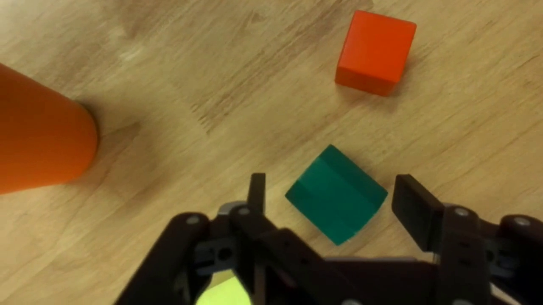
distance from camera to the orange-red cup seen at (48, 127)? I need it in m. 0.160 m
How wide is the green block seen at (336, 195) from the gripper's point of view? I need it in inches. 1.5 in
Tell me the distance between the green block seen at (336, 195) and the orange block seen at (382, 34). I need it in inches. 3.4 in
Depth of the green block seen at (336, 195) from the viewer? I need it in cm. 14.7 cm
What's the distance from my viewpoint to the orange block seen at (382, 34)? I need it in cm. 15.8 cm
